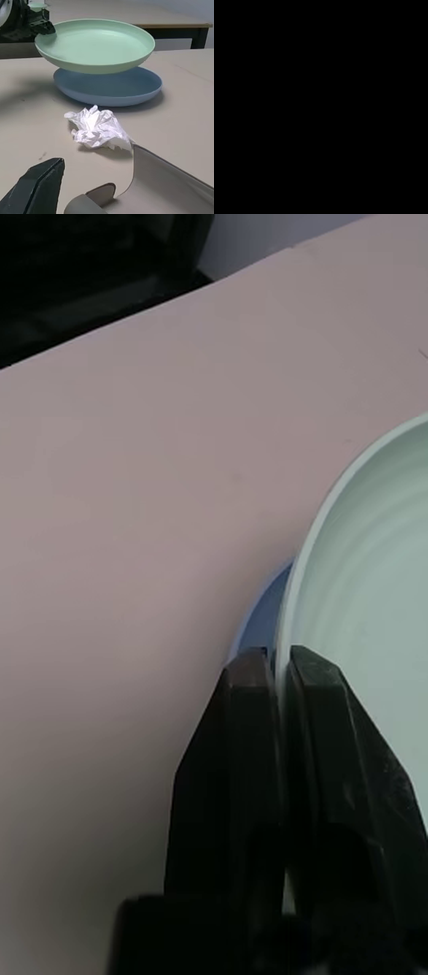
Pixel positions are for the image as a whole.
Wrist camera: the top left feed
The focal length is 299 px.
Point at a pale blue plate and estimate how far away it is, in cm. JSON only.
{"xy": [108, 86], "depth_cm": 55.5}
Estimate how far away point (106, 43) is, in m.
0.552
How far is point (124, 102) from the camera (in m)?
0.466
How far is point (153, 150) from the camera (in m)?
0.379
